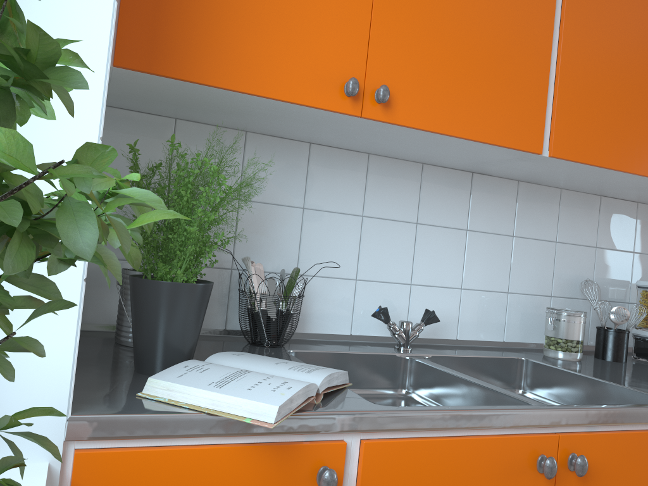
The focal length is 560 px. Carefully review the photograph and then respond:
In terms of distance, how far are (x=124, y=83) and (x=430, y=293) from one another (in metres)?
1.07

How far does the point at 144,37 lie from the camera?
106 centimetres

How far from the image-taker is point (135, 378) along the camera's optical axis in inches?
37.4

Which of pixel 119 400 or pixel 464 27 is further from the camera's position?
pixel 464 27

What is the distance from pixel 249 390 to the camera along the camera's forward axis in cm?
83

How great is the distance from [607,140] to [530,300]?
60 cm

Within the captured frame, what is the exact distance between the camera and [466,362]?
1571mm

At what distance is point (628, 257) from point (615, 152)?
0.69 metres

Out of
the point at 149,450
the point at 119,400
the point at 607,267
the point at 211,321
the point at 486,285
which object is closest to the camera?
the point at 149,450

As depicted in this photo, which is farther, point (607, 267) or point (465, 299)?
point (607, 267)

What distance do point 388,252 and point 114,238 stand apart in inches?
59.4

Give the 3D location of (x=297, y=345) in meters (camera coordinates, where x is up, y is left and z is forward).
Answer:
(-0.28, 0.02, 1.45)

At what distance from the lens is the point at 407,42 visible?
4.16ft

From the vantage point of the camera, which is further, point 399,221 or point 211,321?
point 399,221

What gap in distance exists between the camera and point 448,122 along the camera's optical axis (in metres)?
1.31

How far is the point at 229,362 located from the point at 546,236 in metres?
1.33

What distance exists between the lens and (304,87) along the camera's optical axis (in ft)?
3.87

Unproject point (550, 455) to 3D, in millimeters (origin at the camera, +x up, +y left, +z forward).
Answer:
(-403, -448, 1034)

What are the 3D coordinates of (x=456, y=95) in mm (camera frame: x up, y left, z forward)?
(333, -352, 1321)

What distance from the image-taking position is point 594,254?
1.98 meters

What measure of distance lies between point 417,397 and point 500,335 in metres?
0.53

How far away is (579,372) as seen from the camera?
4.85ft

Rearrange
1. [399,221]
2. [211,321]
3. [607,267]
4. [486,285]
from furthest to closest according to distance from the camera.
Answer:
[607,267], [486,285], [399,221], [211,321]
